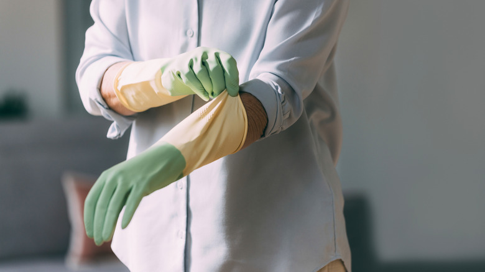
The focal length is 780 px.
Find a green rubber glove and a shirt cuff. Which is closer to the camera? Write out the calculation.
Green rubber glove: at (129, 189), depth: about 116.6 cm
Shirt cuff: at (99, 102), depth: about 148.6 cm
Compare the depths: 116.6 < 148.6
Answer: green rubber glove
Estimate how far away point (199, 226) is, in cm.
148.1
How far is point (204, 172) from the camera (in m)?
1.482
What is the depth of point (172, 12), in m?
1.510
